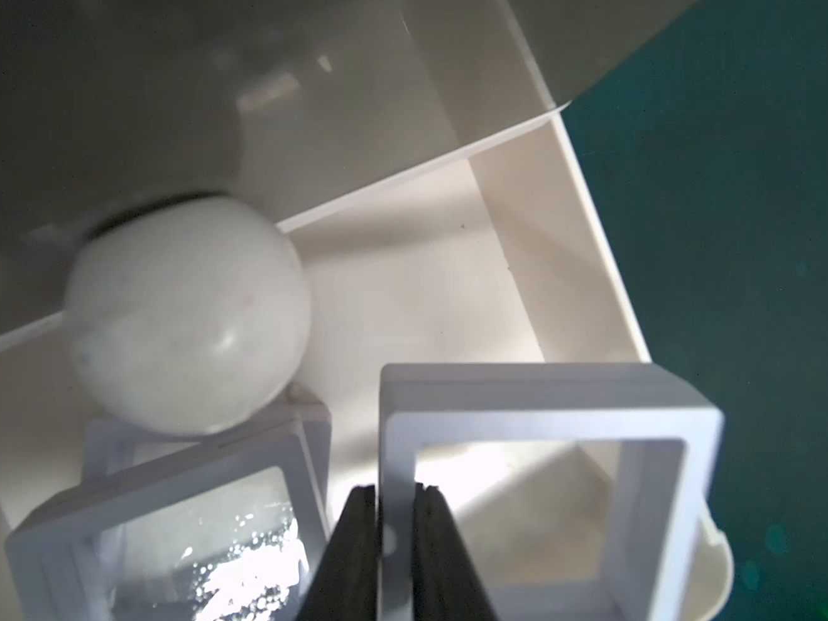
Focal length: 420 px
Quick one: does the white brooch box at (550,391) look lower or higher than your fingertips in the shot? higher
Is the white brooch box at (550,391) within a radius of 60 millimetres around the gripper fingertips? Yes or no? yes
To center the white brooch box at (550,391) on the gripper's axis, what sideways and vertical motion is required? right 32 millimetres / up 27 millimetres
